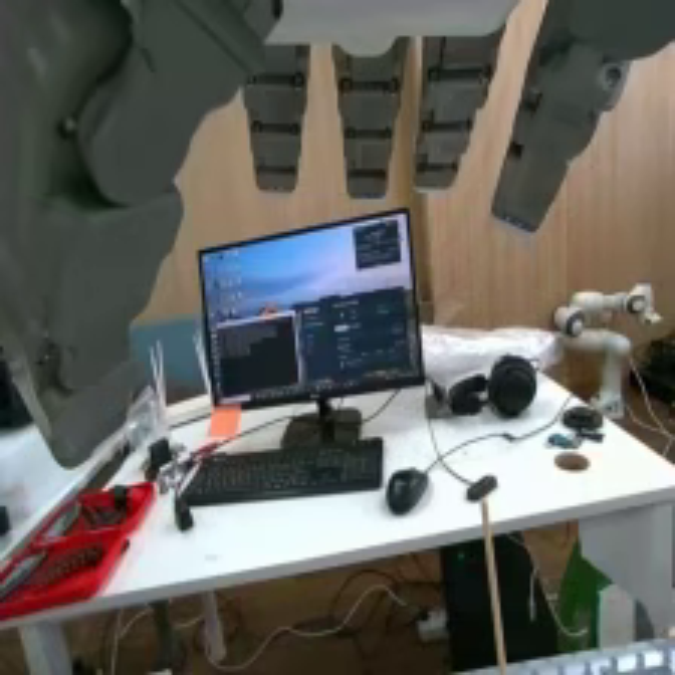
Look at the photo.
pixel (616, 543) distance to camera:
72.3 cm
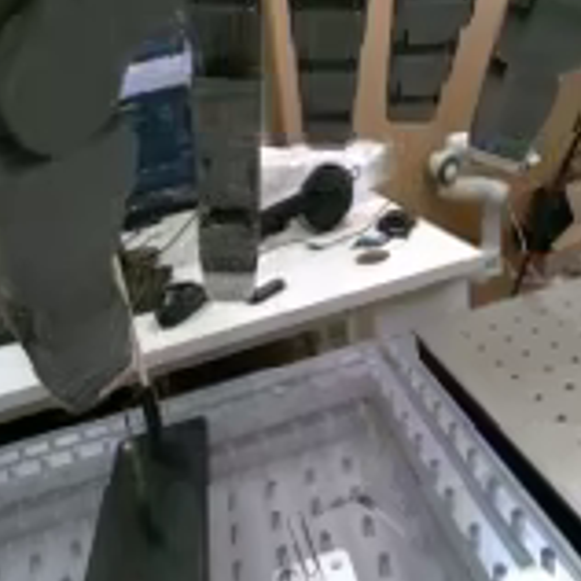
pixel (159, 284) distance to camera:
89.7 cm
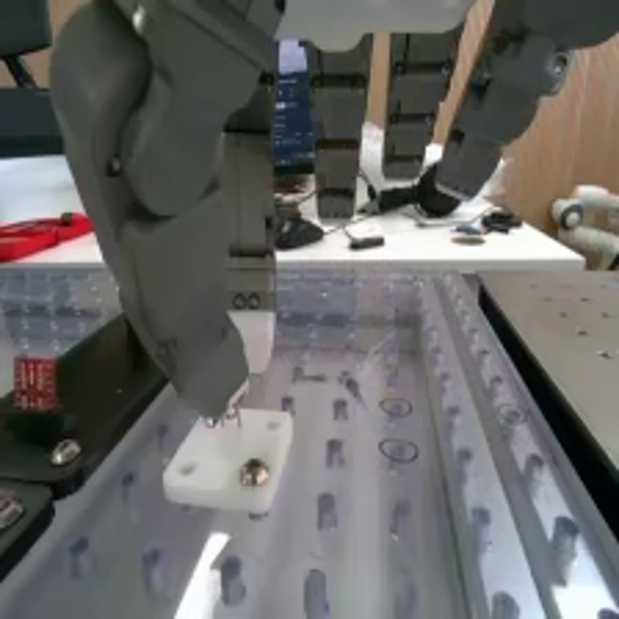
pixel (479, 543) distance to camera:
11.5 cm
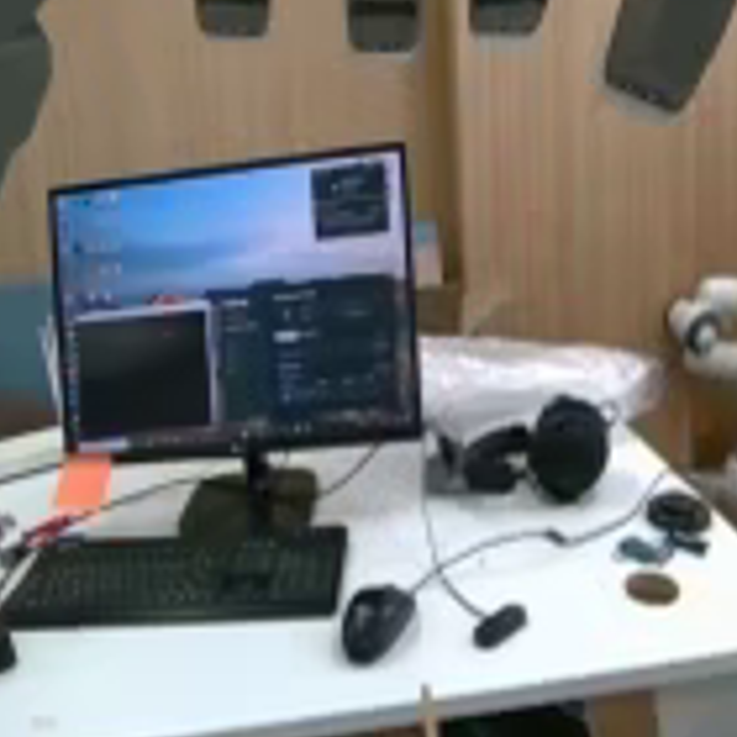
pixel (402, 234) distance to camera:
102.4 cm
